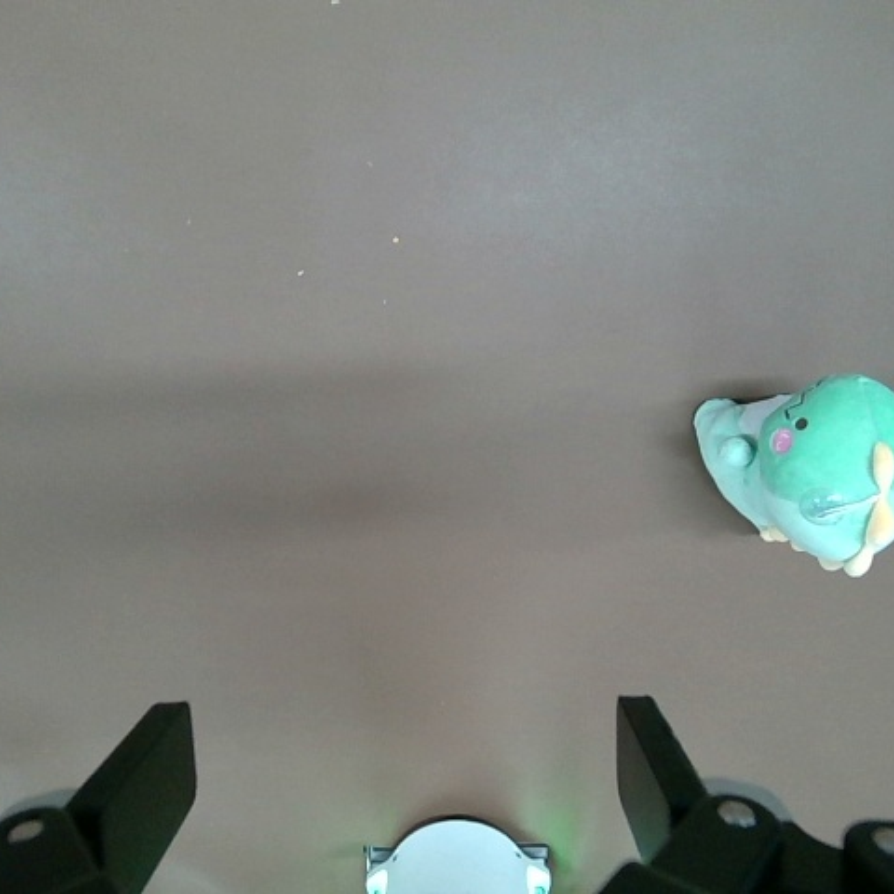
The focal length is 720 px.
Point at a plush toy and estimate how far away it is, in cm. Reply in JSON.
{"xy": [827, 466], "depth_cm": 44.9}
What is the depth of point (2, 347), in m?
0.610
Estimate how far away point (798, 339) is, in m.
0.595
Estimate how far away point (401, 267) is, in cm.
58.7
